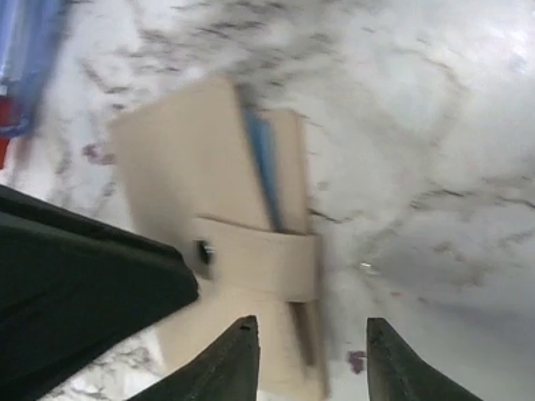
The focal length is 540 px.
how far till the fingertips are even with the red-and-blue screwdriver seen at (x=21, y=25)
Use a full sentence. The approach-axis offset between the TCP and the red-and-blue screwdriver seen at (x=21, y=25) is 132 mm.
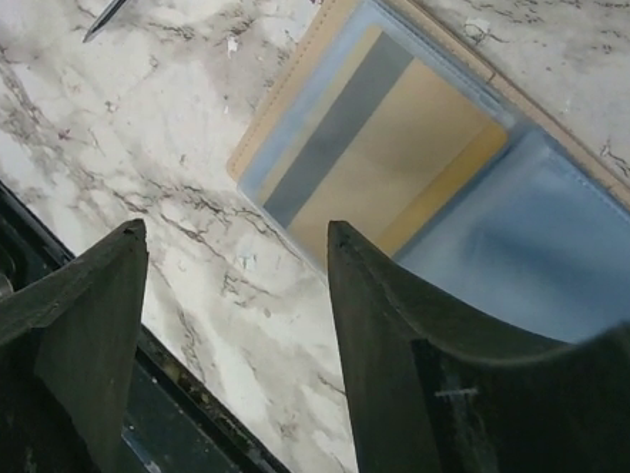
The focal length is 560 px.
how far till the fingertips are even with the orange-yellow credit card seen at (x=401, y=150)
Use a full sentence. The approach-axis offset between the TCP and the orange-yellow credit card seen at (x=401, y=150) is 36 mm.
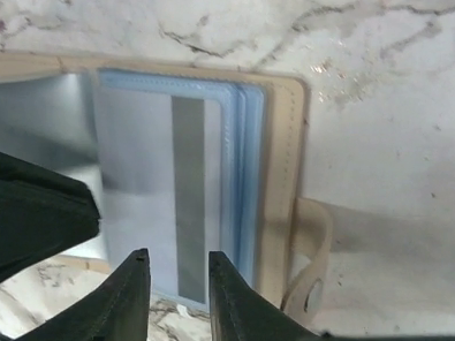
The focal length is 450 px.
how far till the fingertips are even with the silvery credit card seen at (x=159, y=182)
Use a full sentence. The approach-axis offset between the TCP and the silvery credit card seen at (x=159, y=182) is 39 mm.
